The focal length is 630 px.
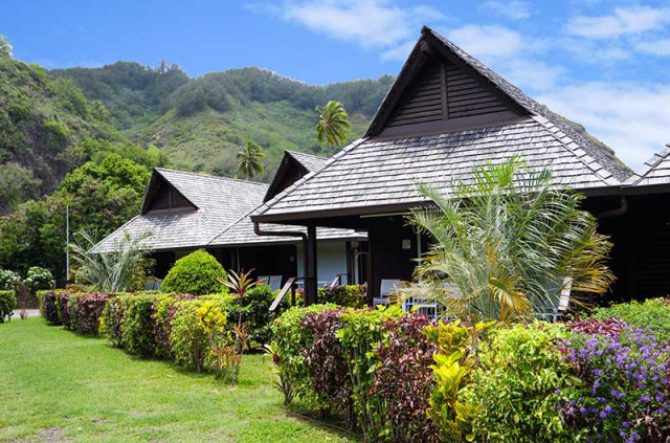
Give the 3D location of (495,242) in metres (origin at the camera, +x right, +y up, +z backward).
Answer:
(1.89, -0.25, -7.45)

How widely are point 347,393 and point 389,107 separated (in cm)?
806

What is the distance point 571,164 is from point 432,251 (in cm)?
309

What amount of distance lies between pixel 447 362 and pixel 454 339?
33cm

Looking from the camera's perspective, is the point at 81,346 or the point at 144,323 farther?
the point at 81,346

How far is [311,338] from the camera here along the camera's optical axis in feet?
24.4

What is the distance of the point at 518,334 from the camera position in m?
4.75

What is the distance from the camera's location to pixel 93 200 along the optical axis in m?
39.6

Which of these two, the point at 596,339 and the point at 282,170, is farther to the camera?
the point at 282,170

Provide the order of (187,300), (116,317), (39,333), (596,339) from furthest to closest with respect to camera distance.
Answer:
(39,333)
(116,317)
(187,300)
(596,339)

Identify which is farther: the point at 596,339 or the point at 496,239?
the point at 496,239

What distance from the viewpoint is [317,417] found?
7457mm

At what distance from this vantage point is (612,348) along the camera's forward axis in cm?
430

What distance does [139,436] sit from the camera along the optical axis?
22.2ft

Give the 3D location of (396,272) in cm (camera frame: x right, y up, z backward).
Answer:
(133, -111, -1373)

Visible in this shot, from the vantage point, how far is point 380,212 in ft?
36.1

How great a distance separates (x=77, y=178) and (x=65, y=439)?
42.9m

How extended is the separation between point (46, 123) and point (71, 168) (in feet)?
15.8

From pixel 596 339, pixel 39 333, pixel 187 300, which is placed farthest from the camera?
pixel 39 333

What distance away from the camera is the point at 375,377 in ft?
20.1

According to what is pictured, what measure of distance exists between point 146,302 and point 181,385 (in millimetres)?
3435

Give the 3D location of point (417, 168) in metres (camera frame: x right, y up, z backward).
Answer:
(1.53, 0.99, -11.80)

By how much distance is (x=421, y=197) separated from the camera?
1066cm
